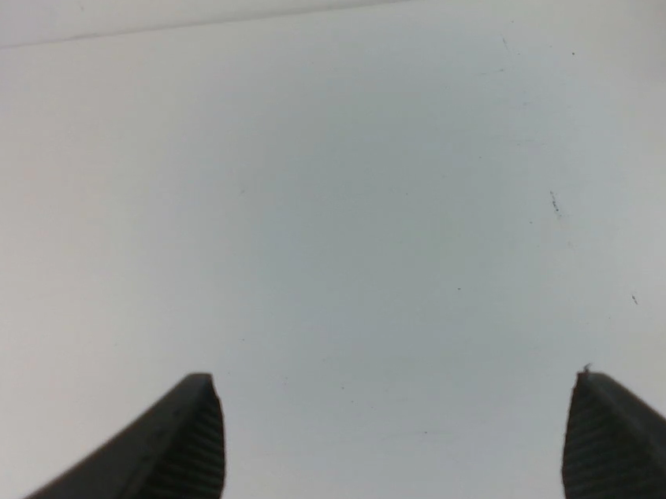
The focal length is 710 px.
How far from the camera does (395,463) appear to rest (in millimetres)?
273

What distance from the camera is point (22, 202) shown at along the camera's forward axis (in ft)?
1.463

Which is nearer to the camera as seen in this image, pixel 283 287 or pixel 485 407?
pixel 485 407

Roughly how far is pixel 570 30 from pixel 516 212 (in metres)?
0.219

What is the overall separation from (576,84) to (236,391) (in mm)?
304

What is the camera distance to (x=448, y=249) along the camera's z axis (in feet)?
1.176

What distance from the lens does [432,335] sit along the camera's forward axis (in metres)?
0.318

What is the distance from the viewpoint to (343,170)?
42.4cm

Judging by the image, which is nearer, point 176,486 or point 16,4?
point 176,486

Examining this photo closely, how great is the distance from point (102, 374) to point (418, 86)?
28.2cm

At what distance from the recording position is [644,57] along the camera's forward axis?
473mm

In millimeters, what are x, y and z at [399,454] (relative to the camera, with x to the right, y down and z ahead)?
(26, 80, 276)

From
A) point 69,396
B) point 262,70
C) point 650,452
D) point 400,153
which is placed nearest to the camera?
point 650,452

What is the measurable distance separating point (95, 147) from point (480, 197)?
260 mm

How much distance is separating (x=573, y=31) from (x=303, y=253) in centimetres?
29.0

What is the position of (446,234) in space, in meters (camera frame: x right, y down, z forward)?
(0.059, -0.008, 0.368)

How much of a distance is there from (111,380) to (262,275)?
87mm

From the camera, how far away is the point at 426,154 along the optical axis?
1.391 ft

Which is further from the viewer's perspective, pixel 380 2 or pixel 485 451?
pixel 380 2

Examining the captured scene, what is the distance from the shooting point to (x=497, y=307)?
1.064 feet

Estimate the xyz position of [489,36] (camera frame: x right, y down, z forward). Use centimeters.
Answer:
(11.7, -16.0, 52.7)

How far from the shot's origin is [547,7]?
21.69 inches

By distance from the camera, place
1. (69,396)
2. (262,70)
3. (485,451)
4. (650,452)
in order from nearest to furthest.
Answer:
(650,452)
(485,451)
(69,396)
(262,70)
